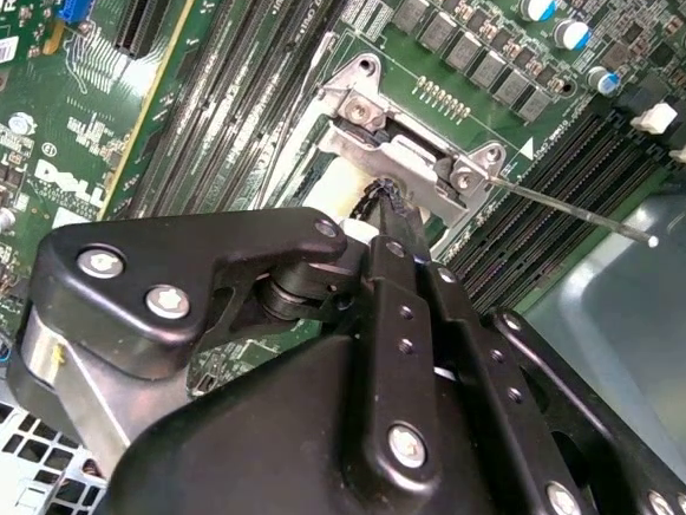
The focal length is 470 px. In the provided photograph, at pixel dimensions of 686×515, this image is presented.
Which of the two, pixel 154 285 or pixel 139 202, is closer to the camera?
pixel 154 285

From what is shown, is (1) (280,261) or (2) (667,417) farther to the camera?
(2) (667,417)

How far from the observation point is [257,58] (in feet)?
0.506

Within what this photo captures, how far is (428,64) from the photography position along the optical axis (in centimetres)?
15.5

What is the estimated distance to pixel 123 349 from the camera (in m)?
0.069

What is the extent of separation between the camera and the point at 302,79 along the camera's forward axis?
0.158 m

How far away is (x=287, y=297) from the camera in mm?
114

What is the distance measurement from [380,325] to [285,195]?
0.340ft

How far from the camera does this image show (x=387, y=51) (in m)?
0.153

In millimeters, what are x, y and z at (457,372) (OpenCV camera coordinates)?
(24, 24, 97)

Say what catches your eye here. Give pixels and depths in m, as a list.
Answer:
- thin lever [573, 210]: 0.129 m

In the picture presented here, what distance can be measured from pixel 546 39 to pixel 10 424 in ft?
1.027

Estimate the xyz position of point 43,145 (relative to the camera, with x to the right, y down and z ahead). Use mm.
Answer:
(-111, -41, 174)

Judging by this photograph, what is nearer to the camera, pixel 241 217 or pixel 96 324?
pixel 96 324

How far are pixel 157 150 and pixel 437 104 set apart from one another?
0.101 metres

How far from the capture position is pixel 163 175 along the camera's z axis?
0.175 metres

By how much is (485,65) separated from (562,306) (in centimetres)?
10.7

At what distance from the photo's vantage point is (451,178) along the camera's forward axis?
0.171 metres
